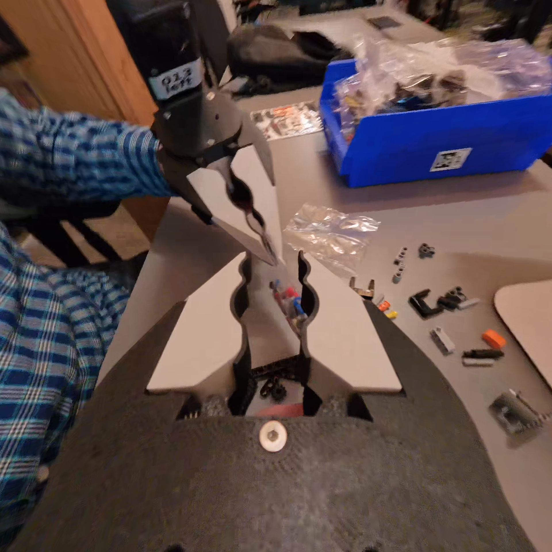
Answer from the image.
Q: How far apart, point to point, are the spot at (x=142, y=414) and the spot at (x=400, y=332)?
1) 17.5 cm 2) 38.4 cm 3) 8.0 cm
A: 3
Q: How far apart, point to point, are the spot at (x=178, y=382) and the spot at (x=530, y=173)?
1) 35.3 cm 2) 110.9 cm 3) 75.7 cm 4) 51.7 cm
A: 4
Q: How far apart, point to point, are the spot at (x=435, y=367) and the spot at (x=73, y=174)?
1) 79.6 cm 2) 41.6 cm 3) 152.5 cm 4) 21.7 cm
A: 2
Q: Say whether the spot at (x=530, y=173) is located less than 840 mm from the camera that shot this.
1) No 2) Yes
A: 2
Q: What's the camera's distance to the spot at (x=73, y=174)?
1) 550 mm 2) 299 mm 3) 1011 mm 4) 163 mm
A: 2
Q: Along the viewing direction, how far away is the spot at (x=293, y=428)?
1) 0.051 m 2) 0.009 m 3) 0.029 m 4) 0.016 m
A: 1
